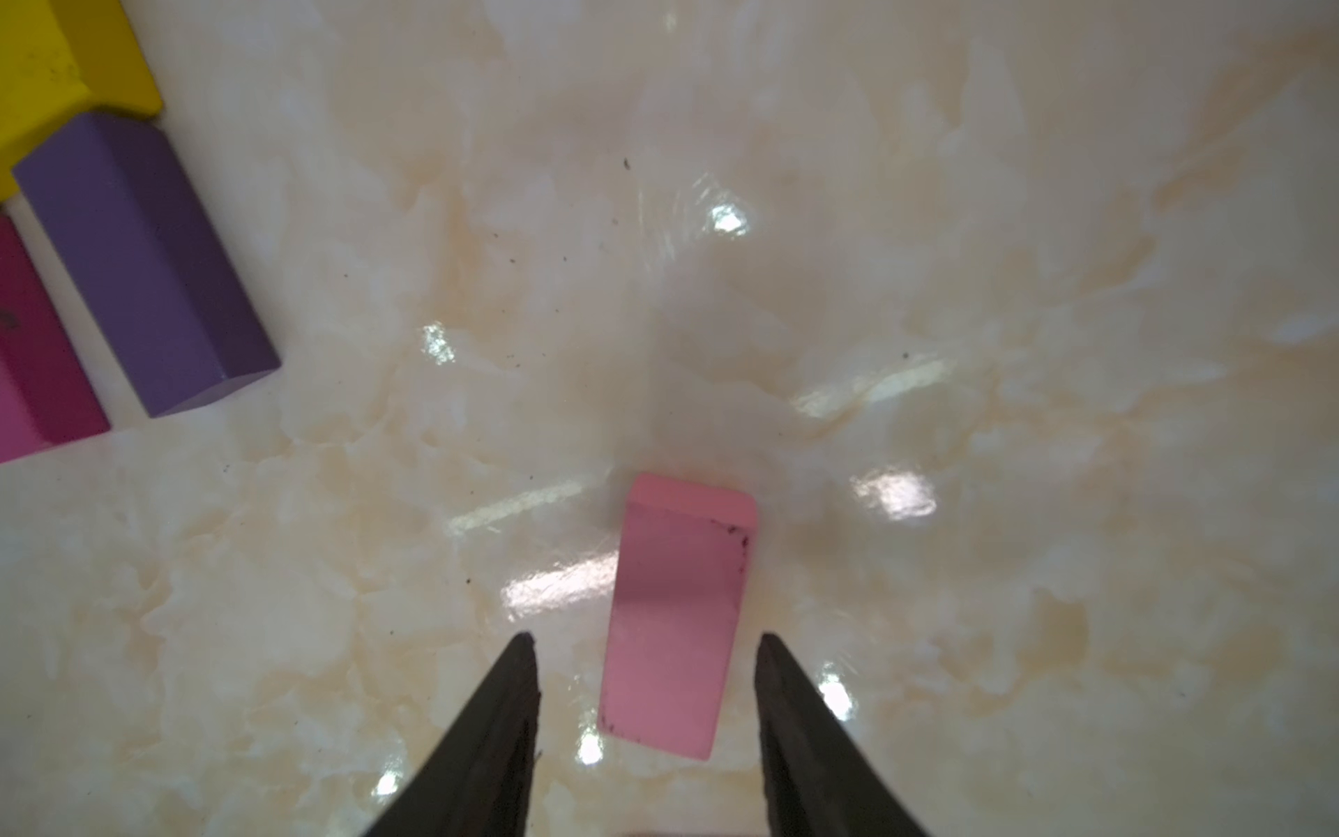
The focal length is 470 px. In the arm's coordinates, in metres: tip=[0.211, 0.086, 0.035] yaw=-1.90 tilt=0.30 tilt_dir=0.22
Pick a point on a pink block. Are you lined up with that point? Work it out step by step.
Pink block: pixel (678, 616)
Where the gripper would land: (666, 632)
Error right in the picture ~ 0.002 m
Error up in the picture ~ 0.004 m
Picture right, in the arm's axes = (cos(yaw), sin(yaw)) = (cos(-1.90), sin(-1.90)) = (-0.323, -0.946)
Picture up, in the arm's axes = (-sin(yaw), cos(yaw)) = (0.946, -0.323)
Move = error right * picture right + error up * picture up = 0.002 * (-0.323, -0.946) + 0.004 * (0.946, -0.323) = (0.003, -0.003) m
Target = tip + move = (0.211, 0.086) + (0.003, -0.003) = (0.214, 0.083) m
Distance to move = sqrt(0.003**2 + (-0.003)**2) = 0.004 m
Lined up (within 0.02 m)? 0.004 < 0.02, so yes
